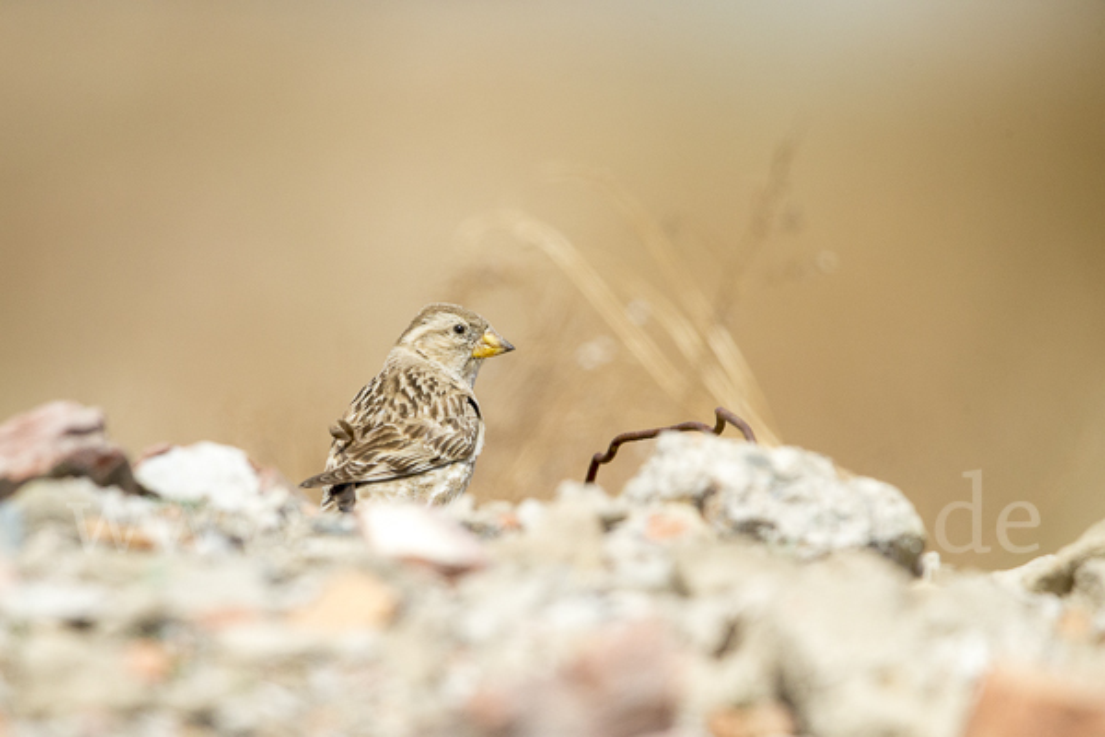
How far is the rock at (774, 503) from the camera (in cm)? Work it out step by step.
Endpoints: (627, 482), (925, 541)
Physical size ≈ 8.2 cm
Size in pixels = sqrt((925 - 627)^2 + (541 - 482)^2) = 304 px
Focal length ≈ 20950 px
Depth = focal length * physical size / size in pixels = 20950 * 8.2 / 304 = 565.1 cm
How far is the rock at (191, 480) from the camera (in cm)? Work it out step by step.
Endpoints: (135, 468), (262, 490)
Physical size ≈ 3.8 cm
Size in pixels = sqrt((262 - 135)^2 + (490 - 468)^2) = 129 px
Depth = focal length * physical size / size in pixels = 20950 * 3.8 / 129 = 617.1 cm
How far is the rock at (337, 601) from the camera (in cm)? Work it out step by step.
Endpoints: (290, 612), (397, 605)
Physical size ≈ 2.2 cm
Size in pixels = sqrt((397 - 290)^2 + (612 - 605)^2) = 107 px
Depth = focal length * physical size / size in pixels = 20950 * 2.2 / 107 = 430.7 cm
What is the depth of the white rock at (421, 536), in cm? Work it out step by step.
Endpoints: (358, 521), (485, 548)
Physical size ≈ 3.1 cm
Size in pixels = sqrt((485 - 358)^2 + (548 - 521)^2) = 130 px
Depth = focal length * physical size / size in pixels = 20950 * 3.1 / 130 = 499.6 cm
